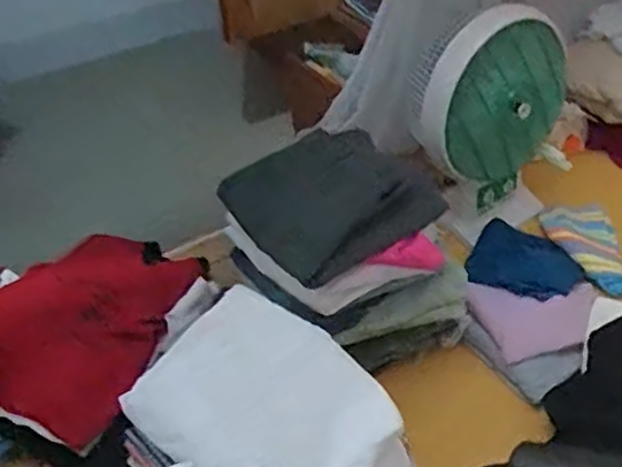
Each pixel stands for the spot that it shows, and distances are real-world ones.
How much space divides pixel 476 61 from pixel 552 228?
1.164 feet

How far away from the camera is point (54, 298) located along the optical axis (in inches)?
44.61

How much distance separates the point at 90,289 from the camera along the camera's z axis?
3.752ft

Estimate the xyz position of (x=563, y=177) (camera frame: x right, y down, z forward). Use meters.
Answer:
(0.516, -0.114, 1.480)

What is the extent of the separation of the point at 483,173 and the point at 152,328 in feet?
1.995

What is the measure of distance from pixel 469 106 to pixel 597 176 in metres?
0.437

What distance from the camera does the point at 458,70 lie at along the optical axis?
1.157m

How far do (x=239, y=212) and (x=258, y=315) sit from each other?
9.15 inches

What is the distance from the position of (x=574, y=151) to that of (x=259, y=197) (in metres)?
0.763

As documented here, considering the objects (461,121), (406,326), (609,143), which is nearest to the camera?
(406,326)

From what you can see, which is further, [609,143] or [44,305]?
[609,143]

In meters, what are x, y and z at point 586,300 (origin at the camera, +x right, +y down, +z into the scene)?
(0.442, 0.108, 1.162)

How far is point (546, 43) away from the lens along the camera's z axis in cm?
118.4

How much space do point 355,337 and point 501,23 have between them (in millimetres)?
532

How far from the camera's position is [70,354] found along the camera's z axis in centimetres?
111.0

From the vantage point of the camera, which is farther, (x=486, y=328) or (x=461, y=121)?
(x=461, y=121)

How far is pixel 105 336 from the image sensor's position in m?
1.119

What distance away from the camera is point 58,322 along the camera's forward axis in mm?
1117

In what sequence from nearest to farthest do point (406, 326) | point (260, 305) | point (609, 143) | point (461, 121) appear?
point (260, 305)
point (406, 326)
point (461, 121)
point (609, 143)

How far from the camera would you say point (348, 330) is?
105.0cm

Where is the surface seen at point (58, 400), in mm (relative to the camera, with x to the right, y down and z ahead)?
(-360, 239, 1097)

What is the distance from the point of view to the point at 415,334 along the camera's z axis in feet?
3.580
